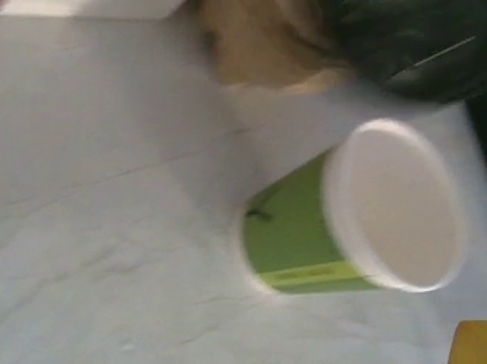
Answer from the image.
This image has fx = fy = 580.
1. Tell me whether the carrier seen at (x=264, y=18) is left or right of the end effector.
right
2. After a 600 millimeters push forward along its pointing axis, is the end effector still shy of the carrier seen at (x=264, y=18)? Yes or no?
No.
